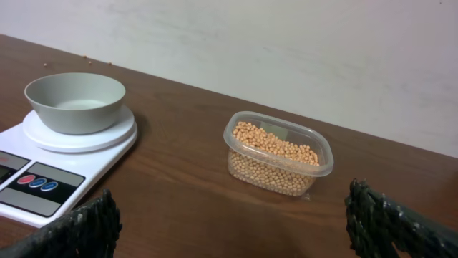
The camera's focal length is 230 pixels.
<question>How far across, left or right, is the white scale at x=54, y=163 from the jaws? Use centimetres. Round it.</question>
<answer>21 centimetres to the left, roughly.</answer>
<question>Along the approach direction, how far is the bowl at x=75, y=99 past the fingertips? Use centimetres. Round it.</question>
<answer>Looks like 28 centimetres.</answer>
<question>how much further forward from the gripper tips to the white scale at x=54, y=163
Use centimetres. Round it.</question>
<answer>Estimated 16 centimetres.</answer>
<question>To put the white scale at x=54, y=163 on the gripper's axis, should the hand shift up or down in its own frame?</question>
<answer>Move down.</answer>
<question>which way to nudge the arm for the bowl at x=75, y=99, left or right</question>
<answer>left</answer>
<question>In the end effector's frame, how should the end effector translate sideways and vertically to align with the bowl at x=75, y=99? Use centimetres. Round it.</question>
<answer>It's 24 centimetres to the left and 4 centimetres down in the gripper's frame.</answer>
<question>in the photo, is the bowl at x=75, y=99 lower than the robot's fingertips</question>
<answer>No.</answer>
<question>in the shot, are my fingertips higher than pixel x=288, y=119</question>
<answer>No.</answer>
